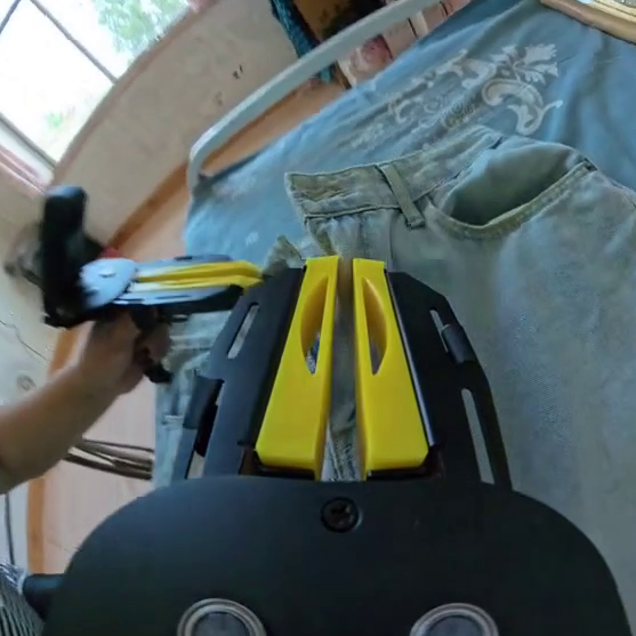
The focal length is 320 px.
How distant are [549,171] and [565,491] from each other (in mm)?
241

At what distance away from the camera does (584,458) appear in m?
0.149

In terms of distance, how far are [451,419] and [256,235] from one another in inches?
18.03

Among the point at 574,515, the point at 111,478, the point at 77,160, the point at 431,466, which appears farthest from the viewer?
the point at 77,160

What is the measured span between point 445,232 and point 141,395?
1.841 m

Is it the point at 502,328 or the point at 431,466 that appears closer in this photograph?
the point at 431,466

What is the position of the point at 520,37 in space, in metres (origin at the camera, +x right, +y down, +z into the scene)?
(0.322, -0.441, 0.314)

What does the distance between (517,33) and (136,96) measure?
2875 mm

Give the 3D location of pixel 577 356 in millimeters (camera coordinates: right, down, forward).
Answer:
(175, 33, 175)

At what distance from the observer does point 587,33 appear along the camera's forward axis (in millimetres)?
236

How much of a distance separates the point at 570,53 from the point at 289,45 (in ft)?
7.874

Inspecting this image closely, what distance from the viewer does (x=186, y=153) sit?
2.519 metres

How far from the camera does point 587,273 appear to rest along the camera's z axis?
182 millimetres

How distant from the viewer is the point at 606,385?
0.157m

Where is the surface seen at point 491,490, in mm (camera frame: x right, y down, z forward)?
(31, 33, 50)

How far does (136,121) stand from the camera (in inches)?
86.79

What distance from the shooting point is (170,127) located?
2311mm

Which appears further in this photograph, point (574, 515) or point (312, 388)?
point (574, 515)

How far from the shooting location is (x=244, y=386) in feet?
0.250

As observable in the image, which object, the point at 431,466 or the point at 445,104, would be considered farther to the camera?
the point at 445,104

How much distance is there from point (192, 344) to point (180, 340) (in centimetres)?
2.4

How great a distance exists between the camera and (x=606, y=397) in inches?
6.06

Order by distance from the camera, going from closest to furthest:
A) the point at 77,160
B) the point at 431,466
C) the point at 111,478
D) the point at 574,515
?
the point at 431,466
the point at 574,515
the point at 111,478
the point at 77,160
